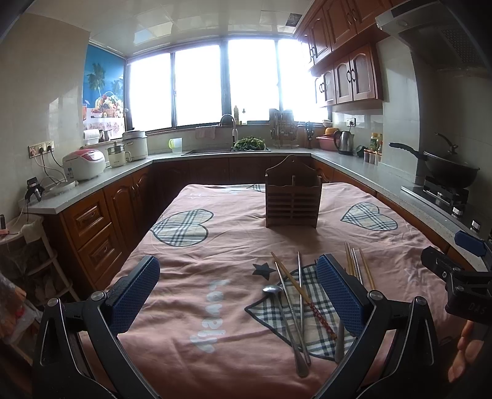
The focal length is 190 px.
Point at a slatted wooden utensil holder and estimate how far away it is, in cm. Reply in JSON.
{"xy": [292, 199], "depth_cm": 47.3}
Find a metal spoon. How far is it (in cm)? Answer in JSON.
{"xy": [272, 290], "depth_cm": 29.1}
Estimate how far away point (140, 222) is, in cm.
140.7
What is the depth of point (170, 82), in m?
1.998
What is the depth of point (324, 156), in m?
1.377
